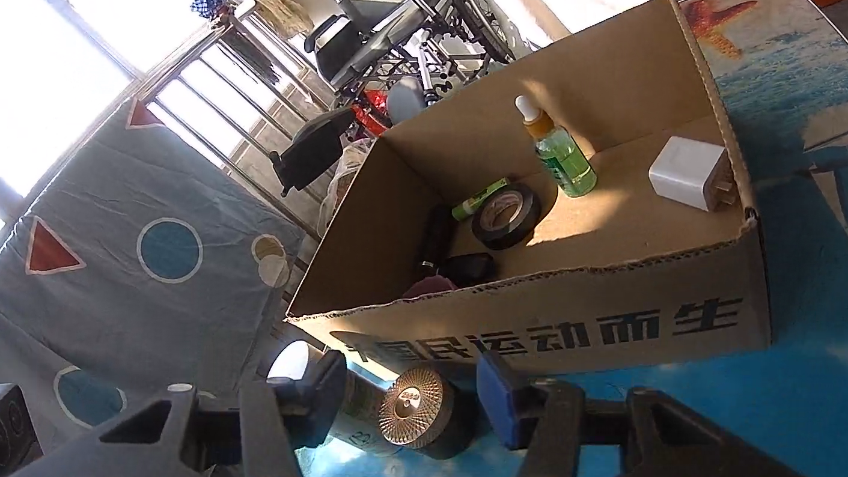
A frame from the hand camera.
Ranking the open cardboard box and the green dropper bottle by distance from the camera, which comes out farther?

The green dropper bottle

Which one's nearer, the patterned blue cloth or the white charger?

The white charger

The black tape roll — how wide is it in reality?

6.6 cm

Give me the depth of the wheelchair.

132.3 cm

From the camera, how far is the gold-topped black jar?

28.4 cm

